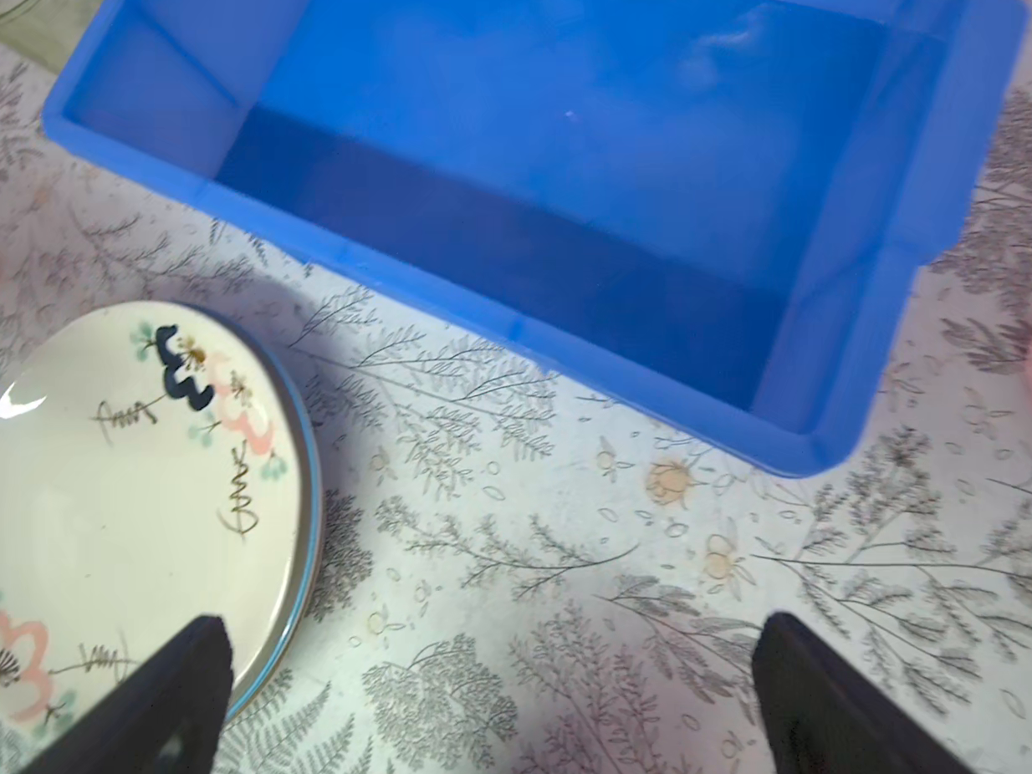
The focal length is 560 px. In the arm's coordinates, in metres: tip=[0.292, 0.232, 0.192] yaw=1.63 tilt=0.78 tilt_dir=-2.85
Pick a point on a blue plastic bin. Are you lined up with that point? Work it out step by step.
Blue plastic bin: pixel (605, 90)
Spot straight below the gripper: (570, 558)
Offset right in the picture ≈ 0.030 m
Offset up in the picture ≈ 0.228 m
Picture right, in the arm's axes = (cos(yaw), sin(yaw)) = (cos(1.63), sin(1.63)) = (-0.059, 0.998)
Picture up, in the arm's axes = (-sin(yaw), cos(yaw)) = (-0.998, -0.059)
Move = offset right · picture right + offset up · picture up = 0.030 · (-0.059, 0.998) + 0.228 · (-0.998, -0.059) = (-0.229, 0.016) m
Goal = tip + move = (0.292, 0.232) + (-0.229, 0.016) = (0.063, 0.248) m
Length of the move = √((-0.229)² + 0.016²) = 0.230 m
Lined up (within 0.02 m)? 0.230 ≥ 0.02, so no
